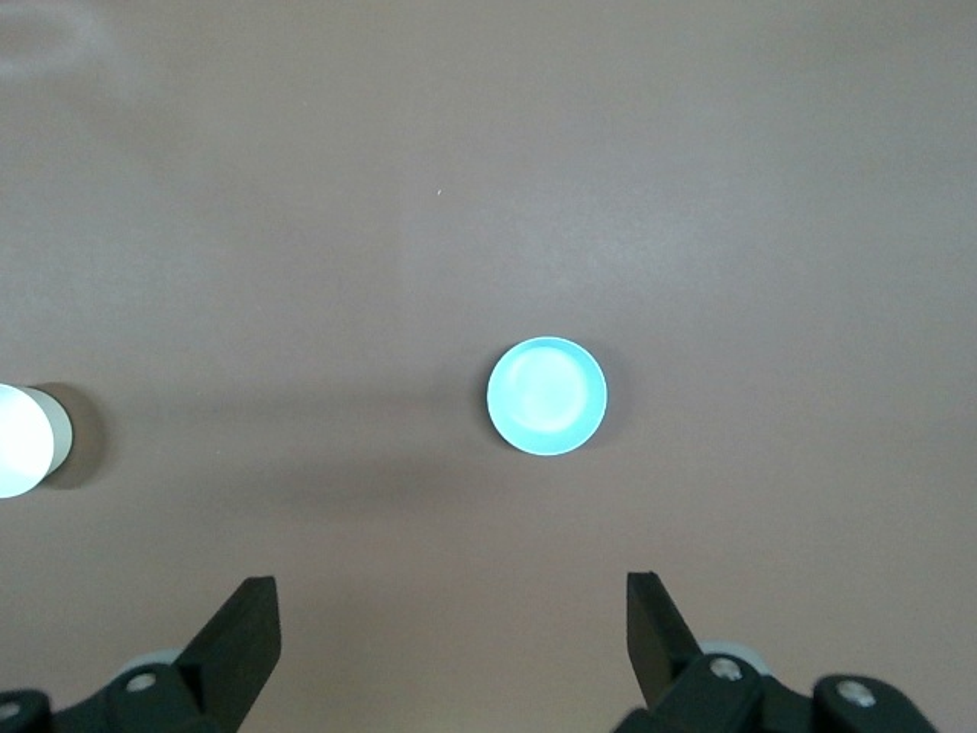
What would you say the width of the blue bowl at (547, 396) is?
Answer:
about 12.4 centimetres
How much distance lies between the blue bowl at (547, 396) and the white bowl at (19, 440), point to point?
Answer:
about 54.0 centimetres
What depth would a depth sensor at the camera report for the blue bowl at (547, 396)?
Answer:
about 62.9 centimetres
